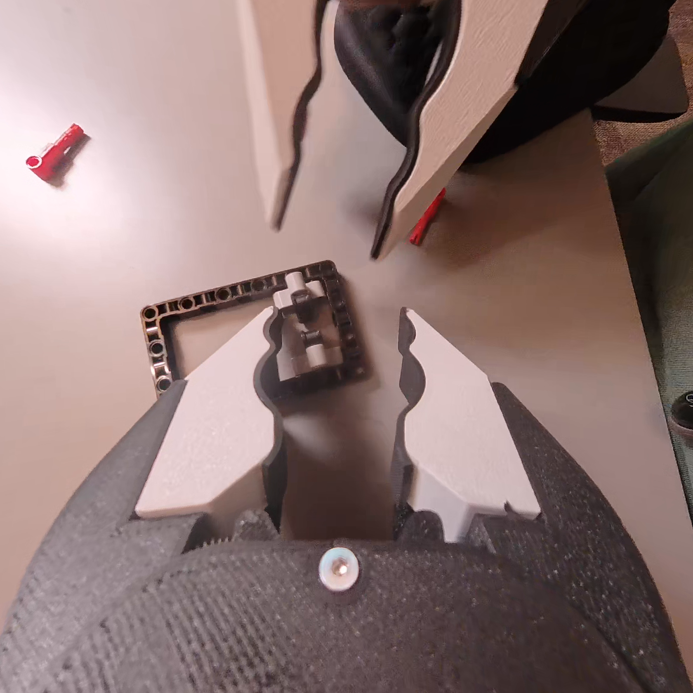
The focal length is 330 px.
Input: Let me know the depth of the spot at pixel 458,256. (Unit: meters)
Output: 0.169 m
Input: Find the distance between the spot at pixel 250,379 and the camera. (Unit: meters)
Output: 0.093 m
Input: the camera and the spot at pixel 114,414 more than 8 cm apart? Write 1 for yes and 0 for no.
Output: 1
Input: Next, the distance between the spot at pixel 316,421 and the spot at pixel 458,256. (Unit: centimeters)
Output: 10.7 cm
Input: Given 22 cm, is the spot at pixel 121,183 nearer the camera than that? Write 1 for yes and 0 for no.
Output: 1
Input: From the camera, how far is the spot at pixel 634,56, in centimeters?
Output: 18.0 cm
